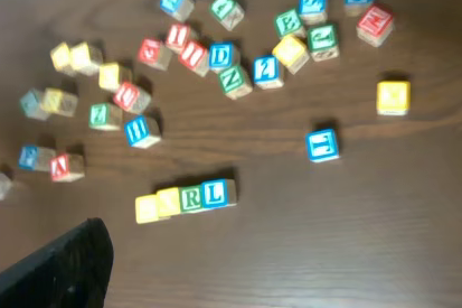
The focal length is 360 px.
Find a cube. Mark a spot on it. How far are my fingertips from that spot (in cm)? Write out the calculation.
Where the fingertips would meet: at (281, 238), depth ~ 9.5 cm
Cube: at (226, 10), depth ~ 47.1 cm
Forward = object depth - fingertip depth = 47.1 - 9.5 = 37.6 cm
Right of the fingertips ~ -7.2 cm
Down from the fingertips ~ -15.7 cm
Straight-line distance = sqrt(forward**2 + right**2 + down**2) = sqrt(37.6**2 + (-7.2)**2 + (-15.7)**2) = 41.4 cm
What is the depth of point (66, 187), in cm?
51.0
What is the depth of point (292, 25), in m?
0.441
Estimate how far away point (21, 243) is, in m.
0.508
